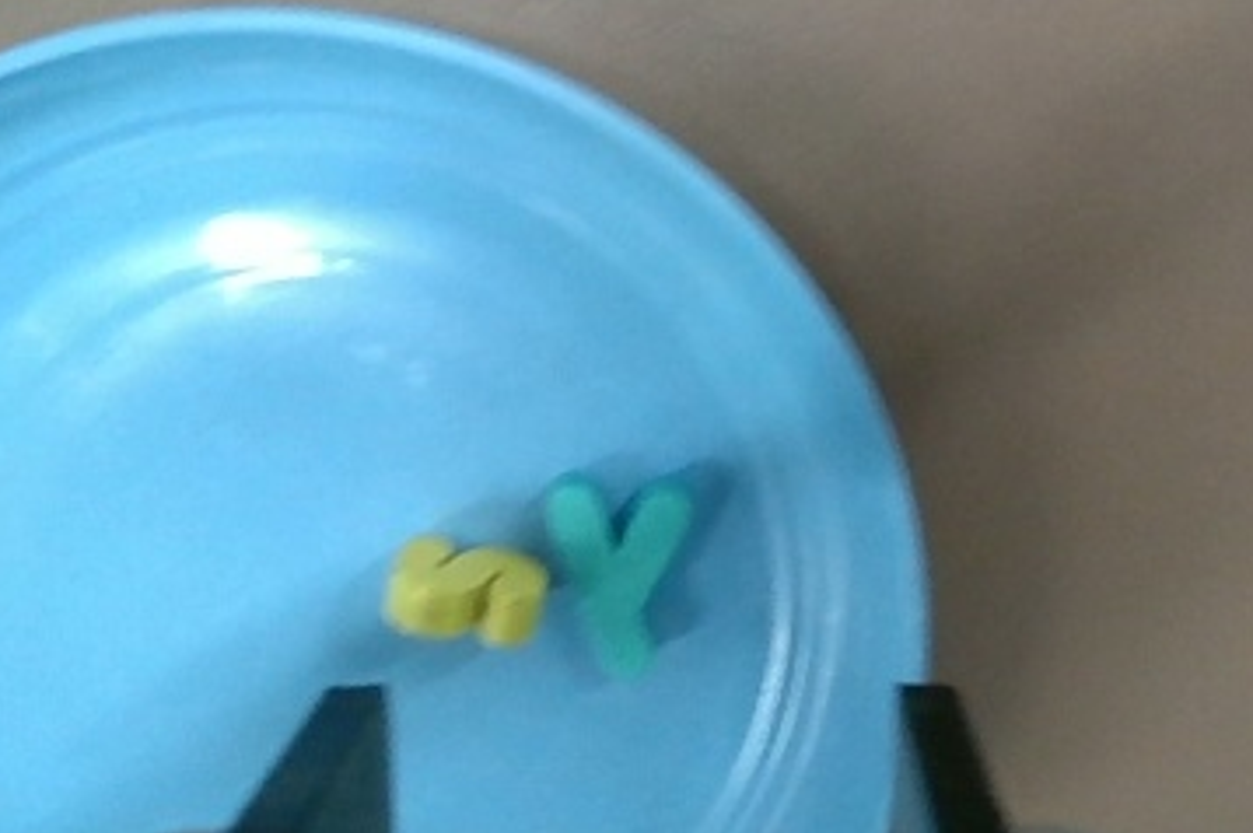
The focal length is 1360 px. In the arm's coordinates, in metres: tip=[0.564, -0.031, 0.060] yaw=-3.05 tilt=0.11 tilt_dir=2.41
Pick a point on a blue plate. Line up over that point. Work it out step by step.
Blue plate: pixel (15, 432)
Where the gripper would land: (636, 569)
Gap right in the image ≈ -0.097 m
Gap up in the image ≈ 0.024 m
Image right, in the arm's axes = (cos(yaw), sin(yaw)) = (cos(-3.05), sin(-3.05)) = (-0.996, -0.091)
Image up, in the arm's axes = (-sin(yaw), cos(yaw)) = (0.091, -0.996)
Move = gap right · image right + gap up · image up = -0.097 · (-0.996, -0.091) + 0.024 · (0.091, -0.996) = (0.099, -0.015) m
Target = tip + move = (0.564, -0.031) + (0.099, -0.015) = (0.663, -0.046) m
Length of the move = √(0.099² + (-0.015)²) = 0.100 m
Already lined up (within 0.02 m)? 0.100 ≥ 0.02, so no
